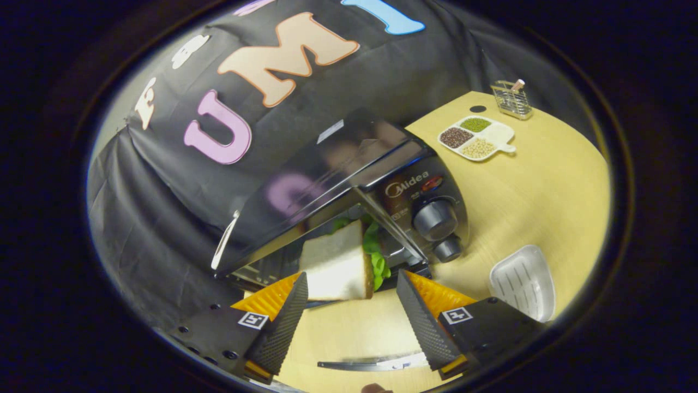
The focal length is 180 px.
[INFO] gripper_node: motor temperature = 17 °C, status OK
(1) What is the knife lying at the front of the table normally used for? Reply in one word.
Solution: Cutting
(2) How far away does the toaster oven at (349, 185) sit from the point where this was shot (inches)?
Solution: 4.4
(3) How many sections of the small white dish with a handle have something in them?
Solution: Three sections of the dish are filled.
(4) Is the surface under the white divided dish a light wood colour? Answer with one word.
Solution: Yes
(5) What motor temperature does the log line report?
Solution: 17 °C
